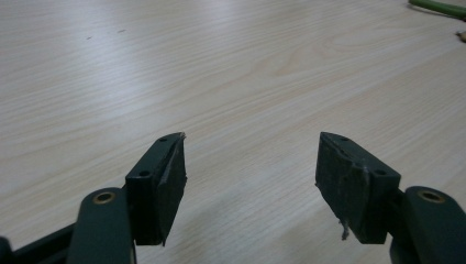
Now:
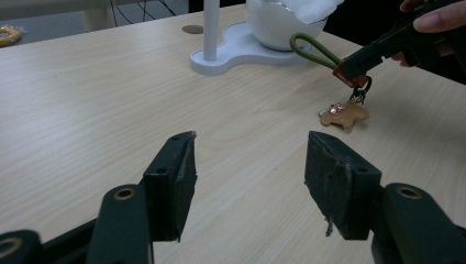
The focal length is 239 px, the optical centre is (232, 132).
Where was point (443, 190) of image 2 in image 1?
out of view
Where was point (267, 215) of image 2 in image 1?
[410, 102]
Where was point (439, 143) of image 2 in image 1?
out of view
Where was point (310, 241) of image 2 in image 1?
out of view
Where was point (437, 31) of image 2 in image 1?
out of view
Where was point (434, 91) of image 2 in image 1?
out of view
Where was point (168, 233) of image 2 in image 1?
on the gripper
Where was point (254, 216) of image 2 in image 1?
[395, 101]
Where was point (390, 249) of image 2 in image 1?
on the gripper
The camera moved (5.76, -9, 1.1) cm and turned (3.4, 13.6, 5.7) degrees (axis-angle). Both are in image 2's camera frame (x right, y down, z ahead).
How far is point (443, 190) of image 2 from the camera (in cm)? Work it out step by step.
Match in image 1: out of view, so can't triangulate
Depth ≈ 23.4 cm
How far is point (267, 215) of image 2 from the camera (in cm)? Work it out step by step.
Match in image 1: (410, 102)
Lens distortion: small
Corrected for the turn = (410, 102) rotated by (-3.4, -13.6, -5.7) degrees = (331, 107)
Shift in y = 107 - 215 = -108 px
Pixels from centre = 107 - 132 = -25 px
Depth = (focal length * move down - pixels from centre * move ahead) / shift = (239 * (-9) - (-25) * 1.1) / (-108) = (-2151 - (-27.5)) / (-108) = -2123.5 / (-108) = 19.7 cm
